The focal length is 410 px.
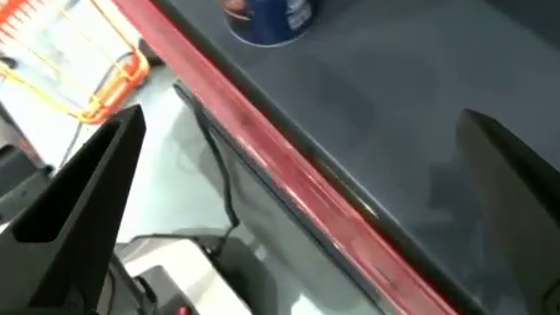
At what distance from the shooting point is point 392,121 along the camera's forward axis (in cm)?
24.8

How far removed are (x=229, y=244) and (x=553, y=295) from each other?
45.13 inches

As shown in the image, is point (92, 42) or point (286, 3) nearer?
point (286, 3)

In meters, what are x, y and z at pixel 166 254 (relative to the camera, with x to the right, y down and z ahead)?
(-0.308, 0.261, 1.107)

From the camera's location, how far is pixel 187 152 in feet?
4.37

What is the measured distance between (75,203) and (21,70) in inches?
75.98

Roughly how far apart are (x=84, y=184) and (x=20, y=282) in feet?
0.09

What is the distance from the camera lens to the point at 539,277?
86 millimetres

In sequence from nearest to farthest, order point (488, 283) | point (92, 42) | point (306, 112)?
point (488, 283) < point (306, 112) < point (92, 42)

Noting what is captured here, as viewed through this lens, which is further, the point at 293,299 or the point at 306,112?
the point at 293,299

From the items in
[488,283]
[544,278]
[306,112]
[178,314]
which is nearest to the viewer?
[544,278]

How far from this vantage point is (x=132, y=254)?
1.11 metres

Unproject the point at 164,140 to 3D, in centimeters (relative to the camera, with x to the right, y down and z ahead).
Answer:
(-38.8, -5.9, 136.1)

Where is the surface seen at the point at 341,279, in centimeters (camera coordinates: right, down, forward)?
(15.6, 31.0, 105.6)

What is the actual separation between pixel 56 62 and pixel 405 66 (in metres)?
1.81

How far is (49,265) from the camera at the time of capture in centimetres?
7.1

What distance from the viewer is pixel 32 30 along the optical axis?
1.76 m

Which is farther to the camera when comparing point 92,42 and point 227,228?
point 92,42

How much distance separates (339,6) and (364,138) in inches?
3.88

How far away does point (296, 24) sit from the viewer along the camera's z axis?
262mm

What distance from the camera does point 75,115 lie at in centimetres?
157.6

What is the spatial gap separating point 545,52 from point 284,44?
163 mm

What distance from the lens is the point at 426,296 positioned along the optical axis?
0.23 metres
